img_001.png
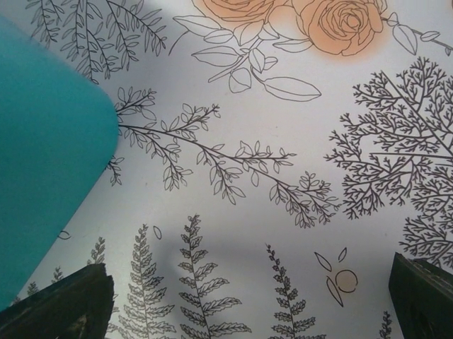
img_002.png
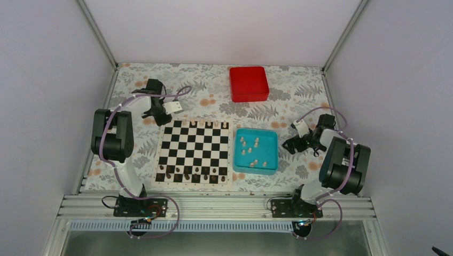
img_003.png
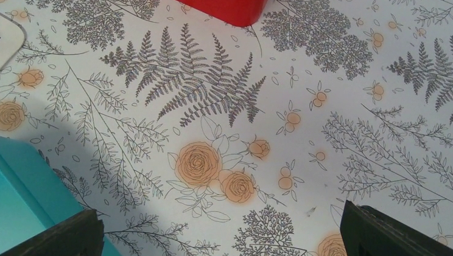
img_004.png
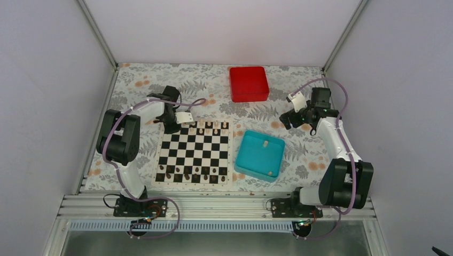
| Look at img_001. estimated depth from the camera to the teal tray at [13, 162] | 8.3 centimetres |
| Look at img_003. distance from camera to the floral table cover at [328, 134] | 25.0 centimetres |
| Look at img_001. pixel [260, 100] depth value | 10.9 centimetres |
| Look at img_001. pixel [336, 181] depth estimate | 10.0 centimetres |
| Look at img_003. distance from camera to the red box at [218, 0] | 24.1 centimetres |
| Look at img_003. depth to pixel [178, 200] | 22.4 centimetres |
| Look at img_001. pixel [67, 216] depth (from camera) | 11.8 centimetres |
